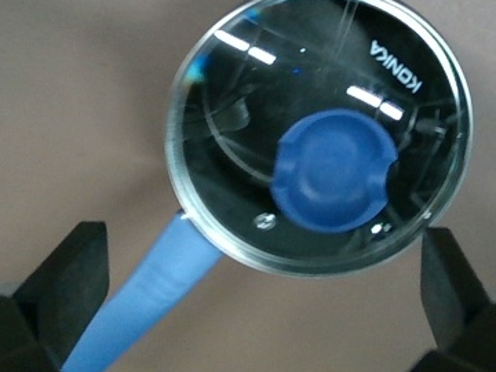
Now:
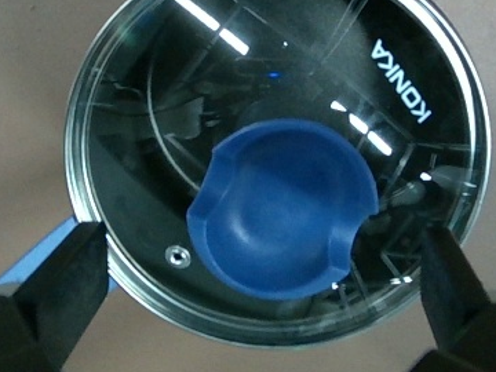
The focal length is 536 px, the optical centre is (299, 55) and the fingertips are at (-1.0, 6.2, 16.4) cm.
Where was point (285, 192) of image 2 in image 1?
[332, 158]
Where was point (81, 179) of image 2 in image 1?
[184, 184]
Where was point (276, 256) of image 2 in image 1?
[335, 203]
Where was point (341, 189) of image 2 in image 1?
[369, 149]
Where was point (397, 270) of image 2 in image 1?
[423, 204]
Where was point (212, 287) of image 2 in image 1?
[291, 240]
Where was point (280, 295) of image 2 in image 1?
[343, 228]
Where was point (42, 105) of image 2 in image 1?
[127, 138]
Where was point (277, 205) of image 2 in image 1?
[329, 169]
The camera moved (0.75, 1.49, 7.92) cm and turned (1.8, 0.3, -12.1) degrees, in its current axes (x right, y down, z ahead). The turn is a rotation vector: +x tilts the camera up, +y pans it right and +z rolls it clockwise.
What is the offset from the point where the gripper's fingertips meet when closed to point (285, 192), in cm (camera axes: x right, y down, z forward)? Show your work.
Match in image 1: (332, 158)
Lens distortion: small
Corrected for the turn = (332, 158) rotated by (-1.8, -0.3, 12.1) degrees = (305, 180)
Shift in x = 305 - 285 = 20 px
Pixels from centre = 305 - 299 = 6 px
Depth = (focal length * move right - pixels from centre * move ahead) / shift = (536 * 0.75 - 6 * 7.92) / 20 = (402 - 47.52) / 20 = 354.48 / 20 = 17.7 cm
Right of the camera = (x - centre x) * depth / focal length = (285 - 299) * 17.7 / 536 = -0.5 cm
Down from the camera = (y - centre y) * depth / focal length = (192 - 55) * 17.7 / 536 = 4.5 cm
Offset = (right, down, depth) - fingertips = (-0.5, 4.5, 17.7) - (-1.0, 6.2, 16.4) = (0.5, -1.7, 1.3) cm
Between the fingers? maybe
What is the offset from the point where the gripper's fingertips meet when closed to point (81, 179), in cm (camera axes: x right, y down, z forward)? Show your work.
Match in image 1: (184, 184)
Lens distortion: small
Corrected for the turn = (184, 184) rotated by (-1.8, -0.3, 12.1) degrees = (154, 174)
Shift in x = 154 - 81 = 73 px
Pixels from centre = 154 - 299 = -145 px
Depth = (focal length * move right - pixels from centre * move ahead) / shift = (536 * 0.75 - (-145) * 7.92) / 73 = (402 - (-1148.4)) / 73 = 1550.4 / 73 = 21.2 cm
Right of the camera = (x - centre x) * depth / focal length = (81 - 299) * 21.2 / 536 = -8.6 cm
Down from the camera = (y - centre y) * depth / focal length = (179 - 55) * 21.2 / 536 = 4.9 cm
Offset = (right, down, depth) - fingertips = (-8.6, 4.9, 21.2) - (-1.0, 6.2, 16.4) = (-7.6, -1.3, 4.8) cm
Between the fingers? no
